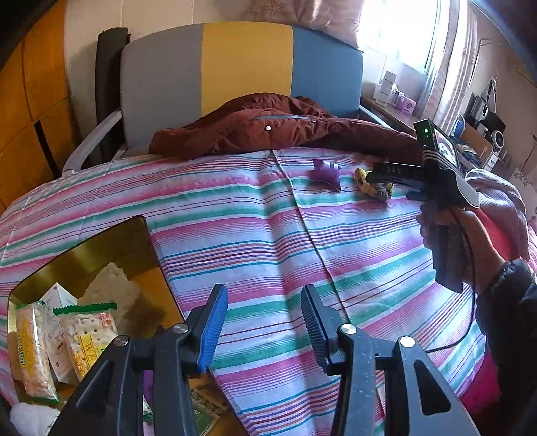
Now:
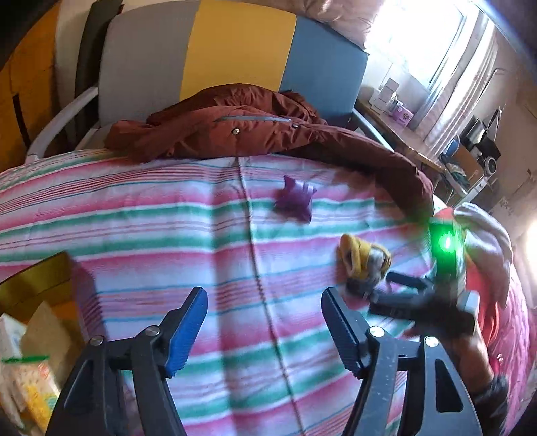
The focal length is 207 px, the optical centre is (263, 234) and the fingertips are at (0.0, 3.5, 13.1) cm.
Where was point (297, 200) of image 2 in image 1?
[327, 175]
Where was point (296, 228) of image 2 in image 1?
[330, 197]
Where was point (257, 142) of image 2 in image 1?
[286, 135]
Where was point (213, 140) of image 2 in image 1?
[251, 136]
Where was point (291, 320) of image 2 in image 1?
[340, 262]
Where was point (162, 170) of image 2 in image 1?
[210, 163]
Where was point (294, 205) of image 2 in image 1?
[325, 179]
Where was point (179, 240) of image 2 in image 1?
[237, 210]
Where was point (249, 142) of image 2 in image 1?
[279, 136]
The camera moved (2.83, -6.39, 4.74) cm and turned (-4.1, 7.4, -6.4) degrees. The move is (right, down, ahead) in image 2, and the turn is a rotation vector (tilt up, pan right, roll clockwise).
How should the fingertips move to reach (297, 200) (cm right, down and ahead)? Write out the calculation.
Same point in image 1: (327, 175)
Lens distortion: too large to triangulate
Depth by eye: about 27.1 cm
Right of the camera: about 4.6 cm
Down from the camera: about -4.6 cm
Offset = (right, down, depth) - fingertips = (4.6, -4.6, 27.1) - (0.0, 3.5, 13.1) = (4.6, -8.1, 14.0) cm
Is that point where the fingertips would close? no
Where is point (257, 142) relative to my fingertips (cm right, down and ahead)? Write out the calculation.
Same point in image 1: (286, 135)
Lens distortion: too large to triangulate
Depth by eye: about 30.1 cm
Right of the camera: about -1.0 cm
Down from the camera: about -14.5 cm
Offset = (right, down, depth) - fingertips = (-1.0, -14.5, 30.1) - (0.0, 3.5, 13.1) = (-1.0, -18.0, 17.0) cm
Is that point where the fingertips would close? no
